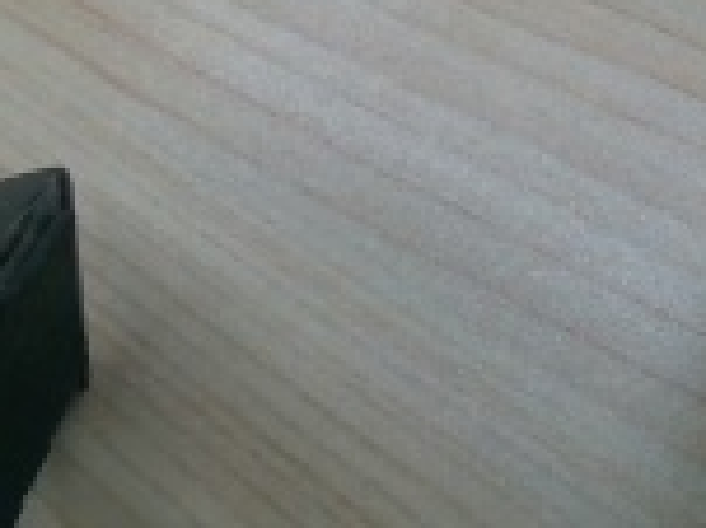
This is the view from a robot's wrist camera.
What's the camera's distance to the spot at x=367, y=348 (inches)? About 4.2 inches.
How far do you reckon the spot at x=423, y=469 is from the spot at x=661, y=67 (inches)? About 2.2 inches.
how far between the spot at x=367, y=348 and the spot at x=455, y=35
Use inches. About 1.6 inches.
